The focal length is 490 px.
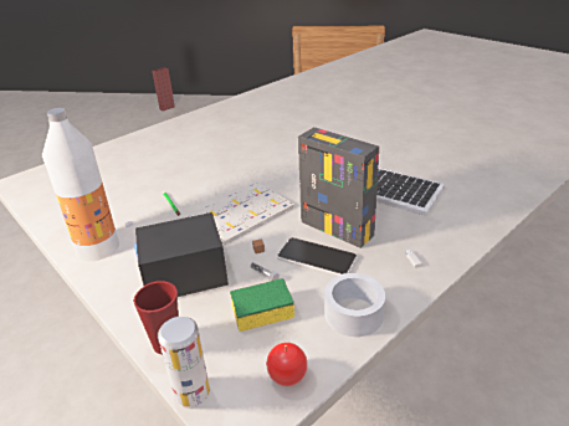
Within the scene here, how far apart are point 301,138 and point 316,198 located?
0.431 ft

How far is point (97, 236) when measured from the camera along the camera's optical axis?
0.984m

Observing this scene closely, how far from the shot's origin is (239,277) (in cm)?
94.9

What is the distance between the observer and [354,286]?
2.865 ft

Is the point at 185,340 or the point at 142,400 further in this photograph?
the point at 142,400

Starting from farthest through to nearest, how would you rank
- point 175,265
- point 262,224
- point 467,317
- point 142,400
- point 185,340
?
1. point 467,317
2. point 142,400
3. point 262,224
4. point 175,265
5. point 185,340

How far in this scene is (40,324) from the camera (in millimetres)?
1945

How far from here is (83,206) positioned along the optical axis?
939 millimetres

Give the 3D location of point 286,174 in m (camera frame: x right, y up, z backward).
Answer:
(0.005, 0.099, -1.261)

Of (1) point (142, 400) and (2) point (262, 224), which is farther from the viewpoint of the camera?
(1) point (142, 400)

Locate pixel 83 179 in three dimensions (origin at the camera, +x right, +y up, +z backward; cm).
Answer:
(-37.3, 6.2, -91.3)

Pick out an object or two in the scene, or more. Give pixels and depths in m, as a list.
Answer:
- book (245, 211): 1.112 m
- phone (317, 256): 0.976 m
- sponge (262, 304): 0.834 m

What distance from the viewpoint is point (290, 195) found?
117.8 centimetres

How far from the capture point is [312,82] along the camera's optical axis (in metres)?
1.812

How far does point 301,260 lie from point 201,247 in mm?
203

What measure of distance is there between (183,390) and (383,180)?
691mm

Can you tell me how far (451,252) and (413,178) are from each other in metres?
0.262

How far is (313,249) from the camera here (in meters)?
0.996
